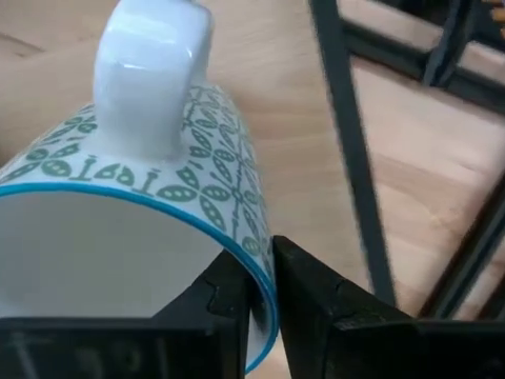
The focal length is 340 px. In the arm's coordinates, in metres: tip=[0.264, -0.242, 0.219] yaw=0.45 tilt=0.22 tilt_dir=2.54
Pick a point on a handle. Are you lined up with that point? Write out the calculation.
Handle: pixel (156, 38)
Spot straight below the gripper: (263, 248)
Offset right in the image ≈ -0.024 m
Offset up in the image ≈ 0.057 m
Image right, in the arm's axes = (cos(yaw), sin(yaw)) = (cos(0.45), sin(0.45)) = (0.900, 0.435)
Image up, in the arm's axes = (-sin(yaw), cos(yaw)) = (-0.435, 0.900)
Move = offset right * image right + offset up * image up = -0.024 * (0.900, 0.435) + 0.057 * (-0.435, 0.900) = (-0.046, 0.041) m
Target = tip + move = (0.264, -0.242) + (-0.046, 0.041) = (0.218, -0.201) m
Length of the move = sqrt((-0.046)^2 + 0.041^2) = 0.062 m
Lined up (within 0.02 m)? 0.062 >= 0.02, so no
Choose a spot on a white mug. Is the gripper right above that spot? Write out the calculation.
White mug: pixel (88, 232)
Spot straight below the gripper: (263, 248)
Offset right in the image ≈ -0.061 m
Offset up in the image ≈ 0.002 m
Image right, in the arm's axes = (cos(yaw), sin(yaw)) = (cos(0.45), sin(0.45)) = (0.900, 0.435)
Image up, in the arm's axes = (-sin(yaw), cos(yaw)) = (-0.435, 0.900)
Move = offset right * image right + offset up * image up = -0.061 * (0.900, 0.435) + 0.002 * (-0.435, 0.900) = (-0.056, -0.025) m
Target = tip + move = (0.264, -0.242) + (-0.056, -0.025) = (0.208, -0.267) m
Length of the move = sqrt((-0.056)^2 + (-0.025)^2) = 0.061 m
Lined up (within 0.02 m)? 0.061 >= 0.02, so no
